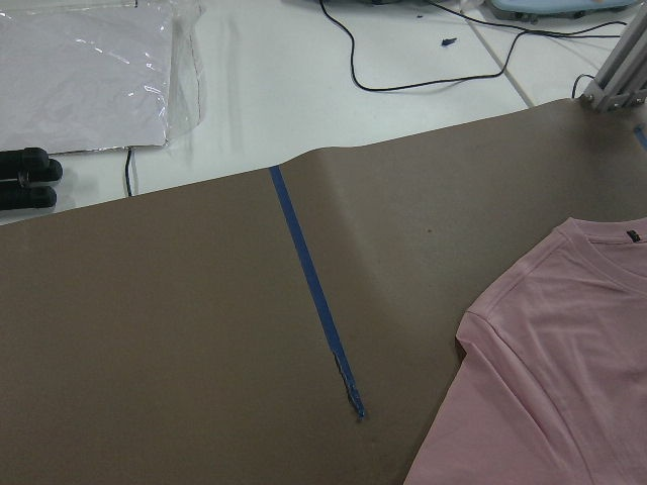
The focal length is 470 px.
Measured from the camera, the surface at x=416, y=102 sits behind the surface at x=229, y=414 by 31.0 centimeters.
Measured from the camera, the surface at x=556, y=56 sits behind the surface at x=499, y=168 by 25.4 centimeters.
Measured from the camera, the surface at x=190, y=99 sits behind the surface at x=440, y=164 by 16.2 centimeters.
The camera depth at the surface at x=310, y=90 is 64.2 centimeters.
